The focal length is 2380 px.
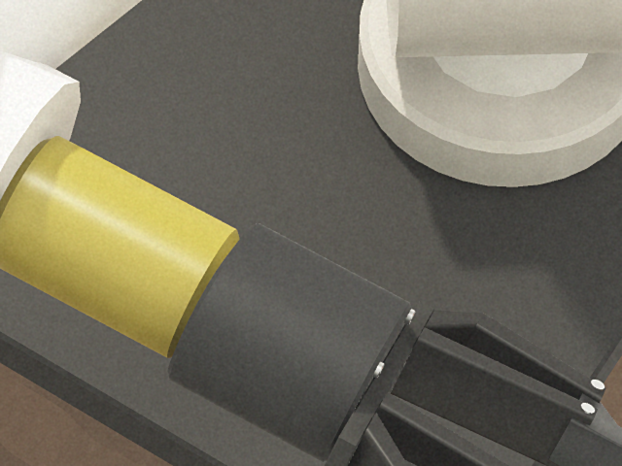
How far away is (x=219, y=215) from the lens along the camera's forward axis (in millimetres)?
1072

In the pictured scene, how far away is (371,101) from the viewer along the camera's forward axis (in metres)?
1.090

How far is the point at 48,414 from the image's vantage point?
2.067 meters

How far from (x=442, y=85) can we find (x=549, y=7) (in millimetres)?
89

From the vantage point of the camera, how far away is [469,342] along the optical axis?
2.467ft

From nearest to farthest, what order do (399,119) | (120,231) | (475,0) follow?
1. (120,231)
2. (475,0)
3. (399,119)

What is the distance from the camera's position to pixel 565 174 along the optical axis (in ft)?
3.533

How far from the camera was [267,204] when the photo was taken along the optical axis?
1075mm

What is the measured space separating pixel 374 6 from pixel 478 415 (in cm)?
39.0

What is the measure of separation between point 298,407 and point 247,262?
4.6cm

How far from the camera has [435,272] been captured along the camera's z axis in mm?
1058

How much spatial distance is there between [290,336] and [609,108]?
15.89 inches

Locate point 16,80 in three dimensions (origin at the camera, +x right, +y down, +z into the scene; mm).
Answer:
(-88, -46, 708)

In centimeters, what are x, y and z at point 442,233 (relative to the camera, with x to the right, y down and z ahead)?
(5.9, 0.0, 106.8)

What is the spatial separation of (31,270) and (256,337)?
0.242 ft

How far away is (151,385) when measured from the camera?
1.026 meters

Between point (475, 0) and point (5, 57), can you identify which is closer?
point (5, 57)

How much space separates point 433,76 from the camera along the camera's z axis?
1.071 meters

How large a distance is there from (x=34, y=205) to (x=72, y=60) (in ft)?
1.364

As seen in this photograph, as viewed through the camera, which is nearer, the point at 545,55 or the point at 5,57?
the point at 5,57

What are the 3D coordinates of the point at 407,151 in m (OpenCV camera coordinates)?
(0.044, -0.037, 1.085)

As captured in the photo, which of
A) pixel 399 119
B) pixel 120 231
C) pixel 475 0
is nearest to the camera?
pixel 120 231

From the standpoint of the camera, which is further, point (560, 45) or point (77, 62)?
point (77, 62)
